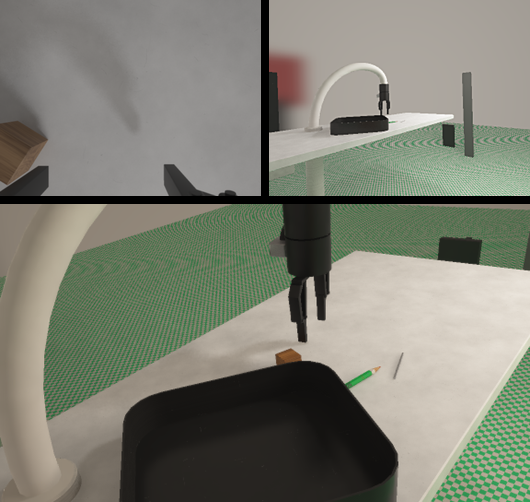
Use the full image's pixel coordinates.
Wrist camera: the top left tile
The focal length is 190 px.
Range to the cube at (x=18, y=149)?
139 mm
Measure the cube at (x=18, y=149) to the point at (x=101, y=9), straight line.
137 mm
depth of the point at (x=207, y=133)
177 mm
